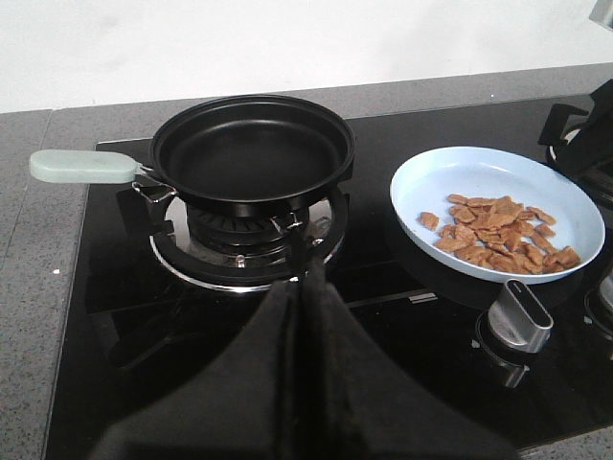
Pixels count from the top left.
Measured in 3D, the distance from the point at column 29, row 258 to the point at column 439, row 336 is 338 millimeters.
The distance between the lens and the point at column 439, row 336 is 345 millimeters.
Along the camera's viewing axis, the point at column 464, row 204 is 452 millimeters out.
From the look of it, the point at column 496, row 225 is 420 millimeters from the camera.
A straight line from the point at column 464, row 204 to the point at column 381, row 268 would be 118 millimeters long.
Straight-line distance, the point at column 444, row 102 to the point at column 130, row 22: 415 millimeters.
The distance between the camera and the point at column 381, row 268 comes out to 396 millimeters.
